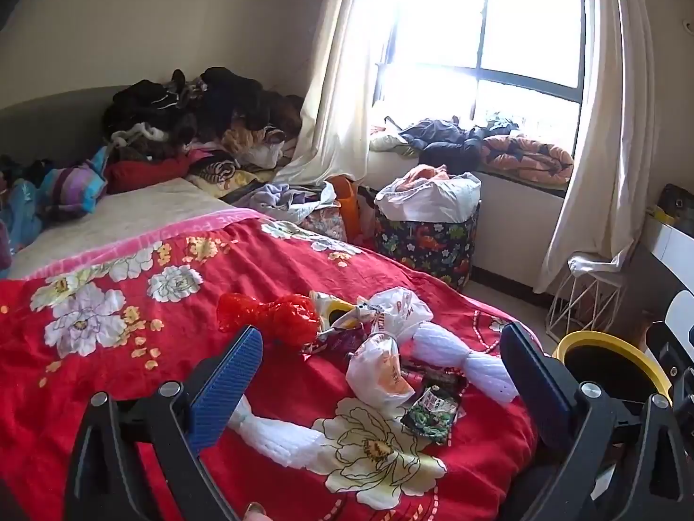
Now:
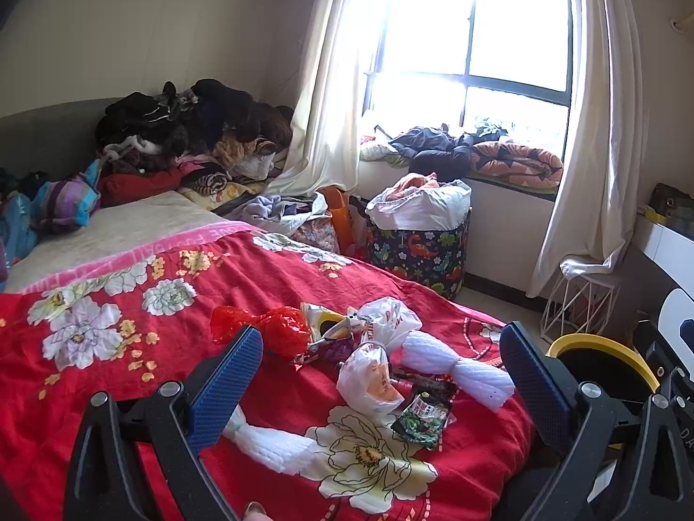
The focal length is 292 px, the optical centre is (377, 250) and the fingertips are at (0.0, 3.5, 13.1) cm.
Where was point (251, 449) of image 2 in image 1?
[257, 442]
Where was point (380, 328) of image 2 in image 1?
[391, 318]
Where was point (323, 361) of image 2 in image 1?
[332, 351]
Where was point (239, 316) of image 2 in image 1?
[246, 304]
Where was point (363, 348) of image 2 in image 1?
[374, 339]
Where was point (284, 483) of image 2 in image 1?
[289, 477]
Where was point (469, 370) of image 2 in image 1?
[479, 363]
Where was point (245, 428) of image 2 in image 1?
[251, 420]
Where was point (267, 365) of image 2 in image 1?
[275, 354]
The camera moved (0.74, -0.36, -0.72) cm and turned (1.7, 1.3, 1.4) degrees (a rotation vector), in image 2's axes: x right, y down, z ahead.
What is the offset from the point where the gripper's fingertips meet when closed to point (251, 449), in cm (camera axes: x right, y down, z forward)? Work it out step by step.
Match in image 1: (257, 442)
Lens distortion: too large to triangulate
Estimated depth: about 18.1 cm
Right of the camera: about -10.3 cm
Down from the camera: about 16.4 cm
From the fingertips = (right, down, depth) - fingertips = (-10.3, 16.4, 18.1) - (0.0, 3.5, 13.1) = (-10.3, 12.9, 5.0) cm
If I closed now, would that point be between the fingertips? no
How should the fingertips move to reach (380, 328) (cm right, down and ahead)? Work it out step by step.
Match in image 1: (391, 318)
Lens distortion: small
Corrected for the turn = (391, 318) rotated by (-1.7, -1.3, -1.4) degrees = (386, 327)
Shift in x = 386 - 380 = 6 px, too small to triangulate
Estimated depth: about 33.7 cm
Right of the camera: about 0.4 cm
Down from the camera: about 9.2 cm
From the fingertips = (right, down, depth) - fingertips = (0.4, 9.2, 33.7) - (0.0, 3.5, 13.1) = (0.4, 5.7, 20.6) cm
If I closed now, would that point be between the fingertips? no
